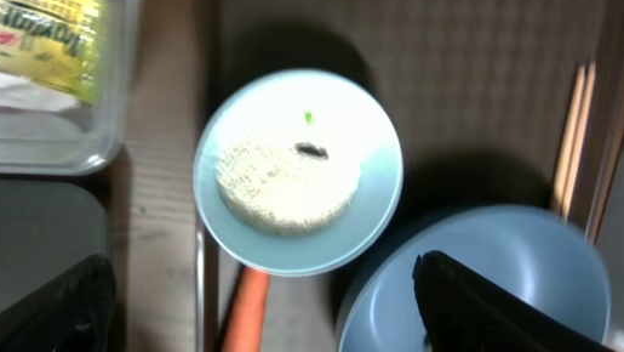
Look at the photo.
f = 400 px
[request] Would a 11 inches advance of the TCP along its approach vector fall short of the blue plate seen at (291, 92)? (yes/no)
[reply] no
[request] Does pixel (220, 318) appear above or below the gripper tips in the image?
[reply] below
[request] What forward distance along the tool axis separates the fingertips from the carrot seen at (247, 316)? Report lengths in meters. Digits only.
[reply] 0.117
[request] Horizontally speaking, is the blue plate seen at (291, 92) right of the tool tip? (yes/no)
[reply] yes
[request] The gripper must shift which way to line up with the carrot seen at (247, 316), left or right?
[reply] left
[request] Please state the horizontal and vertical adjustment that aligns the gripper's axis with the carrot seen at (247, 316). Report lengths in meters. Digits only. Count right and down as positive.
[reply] (-0.012, 0.160)
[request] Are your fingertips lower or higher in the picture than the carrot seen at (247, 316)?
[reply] higher
